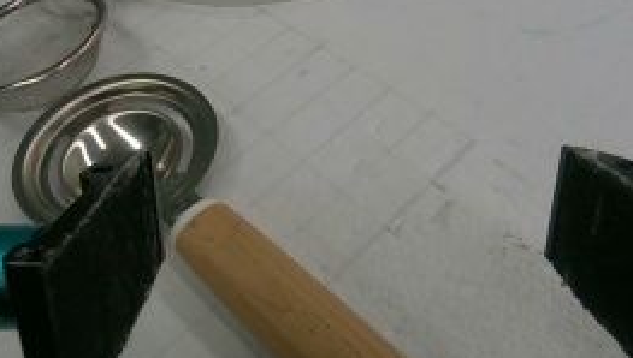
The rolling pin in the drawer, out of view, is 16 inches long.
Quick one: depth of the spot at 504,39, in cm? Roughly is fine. 22
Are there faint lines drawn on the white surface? Yes, there are
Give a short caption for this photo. Gripper above kitchen utensils on a white surface
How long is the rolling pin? 16 inches
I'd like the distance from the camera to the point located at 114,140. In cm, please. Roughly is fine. 19
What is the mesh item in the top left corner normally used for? Straining or sifting food
